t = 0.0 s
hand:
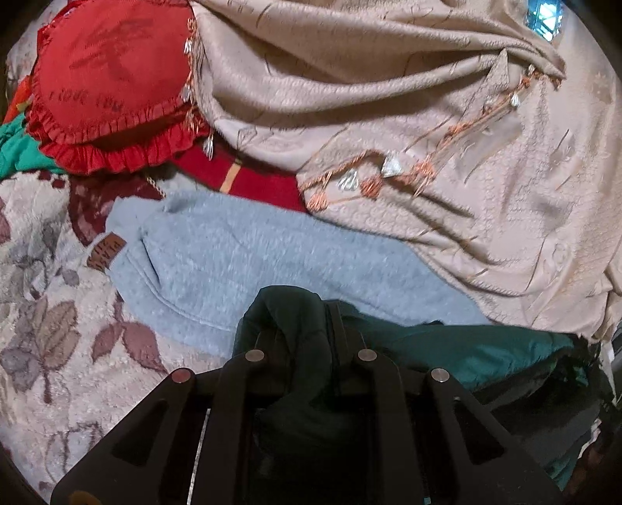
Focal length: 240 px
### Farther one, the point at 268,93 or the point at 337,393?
The point at 268,93

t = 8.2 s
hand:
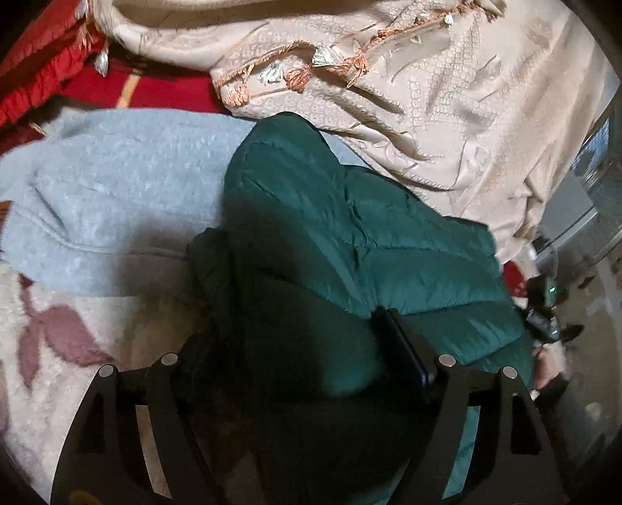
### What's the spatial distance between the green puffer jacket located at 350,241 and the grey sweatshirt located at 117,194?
15.3 cm

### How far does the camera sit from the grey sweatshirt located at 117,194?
11.1 cm

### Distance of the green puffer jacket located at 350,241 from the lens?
14.6 cm

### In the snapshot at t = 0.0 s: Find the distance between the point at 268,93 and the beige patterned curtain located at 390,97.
14.7 cm

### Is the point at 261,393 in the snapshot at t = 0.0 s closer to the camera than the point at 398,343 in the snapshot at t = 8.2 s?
Yes

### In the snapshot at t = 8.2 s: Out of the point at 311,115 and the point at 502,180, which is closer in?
The point at 311,115

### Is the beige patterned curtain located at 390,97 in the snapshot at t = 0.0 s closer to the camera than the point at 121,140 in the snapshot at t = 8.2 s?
No

